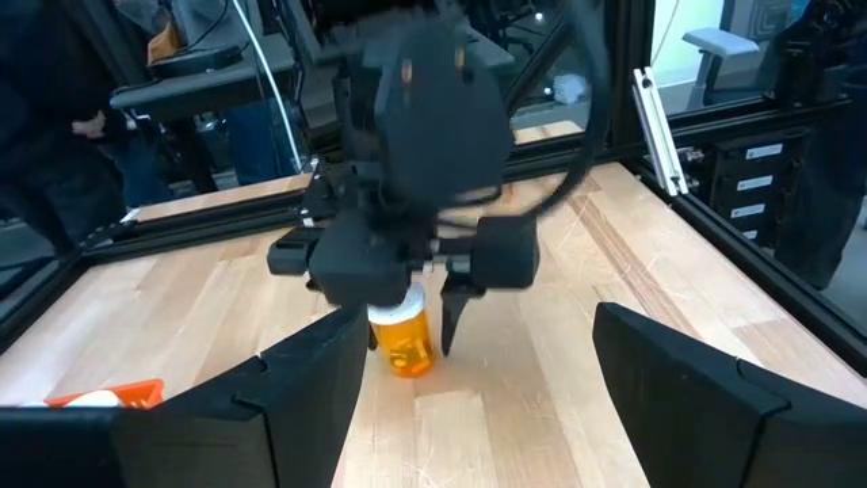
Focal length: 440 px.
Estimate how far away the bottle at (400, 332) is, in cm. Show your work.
Real span ~ 3.5 cm
Edge pixels: (377, 336), (426, 328)
Apparent span = sqrt((426 - 377)**2 + (336 - 328)**2) = 50 px
Distance = focal length * real span / apparent span = 440 * 3.5 / 50 = 30.8 cm
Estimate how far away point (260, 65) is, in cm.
80.6
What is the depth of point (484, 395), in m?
0.306
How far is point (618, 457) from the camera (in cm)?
25.5
